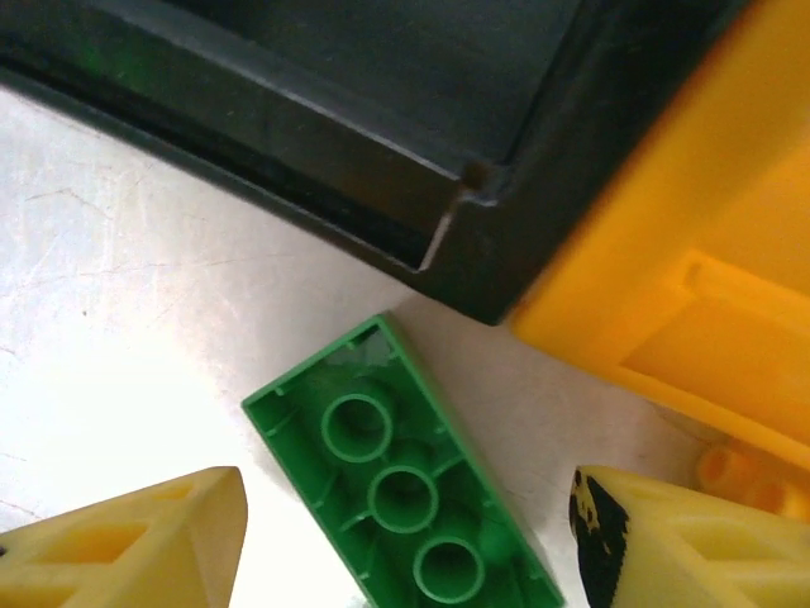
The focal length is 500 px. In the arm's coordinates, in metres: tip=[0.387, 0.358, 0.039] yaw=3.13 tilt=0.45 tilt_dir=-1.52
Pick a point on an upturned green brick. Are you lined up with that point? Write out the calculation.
Upturned green brick: pixel (403, 488)
Going straight down, the gripper lands at: (407, 493)
Error right in the image: about -0.001 m
Error up in the image: about 0.000 m
Image right, in the arm's axes = (cos(yaw), sin(yaw)) = (cos(3.13), sin(3.13)) = (-1.000, 0.012)
Image up, in the arm's axes = (-sin(yaw), cos(yaw)) = (-0.012, -1.000)
Move = error right * image right + error up * image up = -0.001 * (-1.000, 0.012) + 0.000 * (-0.012, -1.000) = (0.001, 0.000) m
Goal = tip + move = (0.387, 0.358) + (0.001, 0.000) = (0.388, 0.358) m
Length of the move = sqrt(0.001^2 + 0.000^2) = 0.001 m
Lined up (within 0.02 m)? 0.001 < 0.02, so yes
